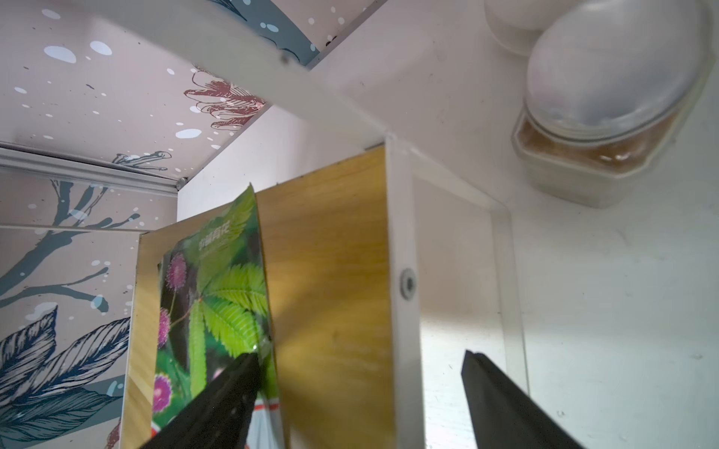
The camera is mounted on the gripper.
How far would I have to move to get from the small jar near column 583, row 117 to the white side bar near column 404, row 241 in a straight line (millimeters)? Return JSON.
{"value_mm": 71}
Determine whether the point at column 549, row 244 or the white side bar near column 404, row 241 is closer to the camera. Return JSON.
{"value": "white side bar near column 404, row 241"}
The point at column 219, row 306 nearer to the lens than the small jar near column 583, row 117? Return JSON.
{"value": false}
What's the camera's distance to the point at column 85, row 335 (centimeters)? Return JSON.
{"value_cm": 58.2}
